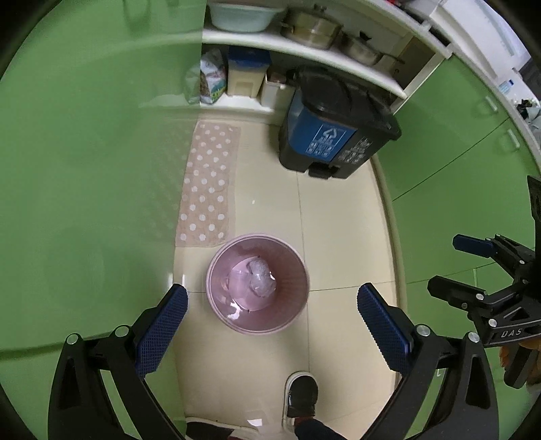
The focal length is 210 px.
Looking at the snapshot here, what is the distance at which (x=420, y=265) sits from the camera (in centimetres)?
67.9

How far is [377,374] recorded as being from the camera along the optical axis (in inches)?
25.78

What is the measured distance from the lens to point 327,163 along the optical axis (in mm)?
810

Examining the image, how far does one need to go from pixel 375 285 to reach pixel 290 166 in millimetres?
627

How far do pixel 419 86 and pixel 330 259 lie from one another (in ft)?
2.909

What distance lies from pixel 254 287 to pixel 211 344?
257 mm

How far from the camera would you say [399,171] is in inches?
31.90

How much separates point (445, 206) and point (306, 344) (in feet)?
2.352

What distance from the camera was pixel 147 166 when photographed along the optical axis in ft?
1.057

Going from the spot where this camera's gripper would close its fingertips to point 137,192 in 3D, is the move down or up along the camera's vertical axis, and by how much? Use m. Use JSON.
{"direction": "up", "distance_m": 0.095}

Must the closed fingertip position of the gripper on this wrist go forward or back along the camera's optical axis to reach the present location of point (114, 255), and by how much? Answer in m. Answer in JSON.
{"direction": "forward", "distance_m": 0.084}

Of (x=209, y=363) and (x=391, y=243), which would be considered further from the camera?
(x=391, y=243)

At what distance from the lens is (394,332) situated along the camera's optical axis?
2.58 inches

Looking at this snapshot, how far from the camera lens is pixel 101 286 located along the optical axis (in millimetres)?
173

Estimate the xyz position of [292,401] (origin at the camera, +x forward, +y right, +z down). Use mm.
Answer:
(531, 72, 600)

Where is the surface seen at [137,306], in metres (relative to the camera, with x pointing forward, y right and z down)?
(0.285, -0.232, 0.135)

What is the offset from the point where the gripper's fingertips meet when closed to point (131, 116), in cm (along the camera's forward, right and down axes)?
(7.8, -19.7, -19.1)

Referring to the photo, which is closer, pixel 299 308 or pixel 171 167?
pixel 299 308

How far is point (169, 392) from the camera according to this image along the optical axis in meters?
0.373

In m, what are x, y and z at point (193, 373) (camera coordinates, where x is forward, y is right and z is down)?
(0.525, -0.260, 0.477)

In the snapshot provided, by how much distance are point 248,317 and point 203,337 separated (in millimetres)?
229

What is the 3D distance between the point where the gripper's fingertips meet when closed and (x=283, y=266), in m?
0.393

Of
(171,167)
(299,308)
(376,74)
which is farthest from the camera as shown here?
(376,74)

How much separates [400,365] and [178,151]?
66.8cm

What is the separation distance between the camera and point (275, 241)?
1.469 feet

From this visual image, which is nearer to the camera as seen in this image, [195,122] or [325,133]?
[325,133]

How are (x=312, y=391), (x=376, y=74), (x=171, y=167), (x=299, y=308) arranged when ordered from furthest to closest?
(x=376, y=74)
(x=312, y=391)
(x=171, y=167)
(x=299, y=308)
